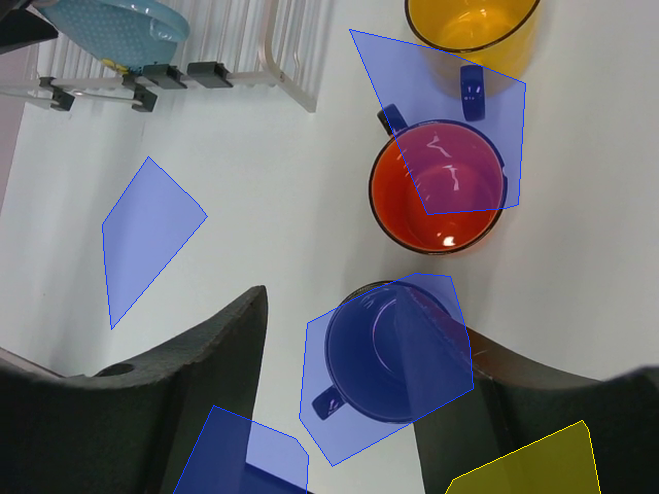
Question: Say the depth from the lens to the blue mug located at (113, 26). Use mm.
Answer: Roughly 382 millimetres.

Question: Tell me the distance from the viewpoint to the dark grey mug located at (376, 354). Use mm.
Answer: Somewhere near 324 millimetres.

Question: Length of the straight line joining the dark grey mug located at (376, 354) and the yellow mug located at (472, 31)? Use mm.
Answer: It comes to 276 millimetres.

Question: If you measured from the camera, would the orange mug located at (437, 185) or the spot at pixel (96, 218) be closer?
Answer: That would be the orange mug located at (437, 185).

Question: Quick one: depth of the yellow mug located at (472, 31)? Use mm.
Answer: Close to 328 millimetres.

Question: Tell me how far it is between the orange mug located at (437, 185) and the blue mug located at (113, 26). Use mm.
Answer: Around 342 millimetres.

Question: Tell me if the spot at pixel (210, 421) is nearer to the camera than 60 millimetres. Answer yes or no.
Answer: No

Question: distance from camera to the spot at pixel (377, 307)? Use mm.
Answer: Its depth is about 314 millimetres.

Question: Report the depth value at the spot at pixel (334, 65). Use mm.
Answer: 390 millimetres, roughly.

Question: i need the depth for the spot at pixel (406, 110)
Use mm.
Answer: Maybe 356 millimetres.

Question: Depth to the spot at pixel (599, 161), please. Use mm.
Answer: The spot at pixel (599, 161) sits about 292 millimetres away.

